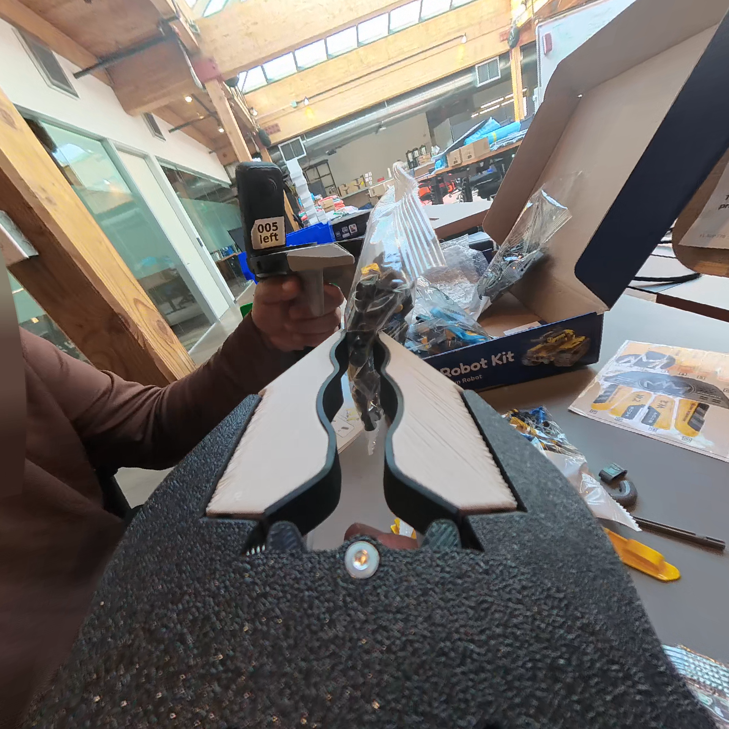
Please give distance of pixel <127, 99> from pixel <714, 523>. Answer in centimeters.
645.8 cm
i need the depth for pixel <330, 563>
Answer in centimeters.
5.1 cm
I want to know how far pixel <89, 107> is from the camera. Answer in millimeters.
3460 mm
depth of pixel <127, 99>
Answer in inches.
164.5 in
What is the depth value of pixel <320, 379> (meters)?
0.101 m
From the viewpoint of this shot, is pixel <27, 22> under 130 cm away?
no
